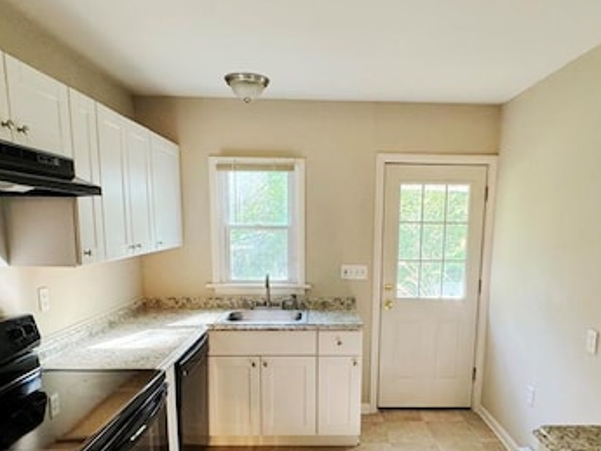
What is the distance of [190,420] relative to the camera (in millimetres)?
2617

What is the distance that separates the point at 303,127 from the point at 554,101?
175 cm

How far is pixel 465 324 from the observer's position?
3660 mm

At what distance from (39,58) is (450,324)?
10.6 ft

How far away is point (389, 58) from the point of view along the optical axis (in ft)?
8.79

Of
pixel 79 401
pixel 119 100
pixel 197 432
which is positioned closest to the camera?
pixel 79 401

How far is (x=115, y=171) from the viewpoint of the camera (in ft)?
8.47

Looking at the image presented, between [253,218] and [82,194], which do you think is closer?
[82,194]

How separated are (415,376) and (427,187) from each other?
1.59 m

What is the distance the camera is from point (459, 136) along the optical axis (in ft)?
12.1

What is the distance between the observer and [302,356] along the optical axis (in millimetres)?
3062

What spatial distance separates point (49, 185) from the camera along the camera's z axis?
1.68 m

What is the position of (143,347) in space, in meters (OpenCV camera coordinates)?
(-0.84, 0.67, 2.45)

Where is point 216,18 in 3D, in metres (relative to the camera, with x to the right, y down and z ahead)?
(-0.36, -0.89, 2.23)

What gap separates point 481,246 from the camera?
143 inches

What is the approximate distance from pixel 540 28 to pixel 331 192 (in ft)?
6.01

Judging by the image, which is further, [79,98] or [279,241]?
[279,241]

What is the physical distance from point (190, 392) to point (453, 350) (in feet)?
7.24

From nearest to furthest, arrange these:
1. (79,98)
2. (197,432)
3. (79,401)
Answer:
(79,401) → (79,98) → (197,432)

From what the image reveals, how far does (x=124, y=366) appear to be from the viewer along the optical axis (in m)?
2.11

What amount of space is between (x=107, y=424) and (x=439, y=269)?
9.31 feet

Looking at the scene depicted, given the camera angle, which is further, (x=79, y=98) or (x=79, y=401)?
(x=79, y=98)

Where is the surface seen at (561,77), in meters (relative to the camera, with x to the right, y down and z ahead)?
(1.55, -0.85, 2.75)
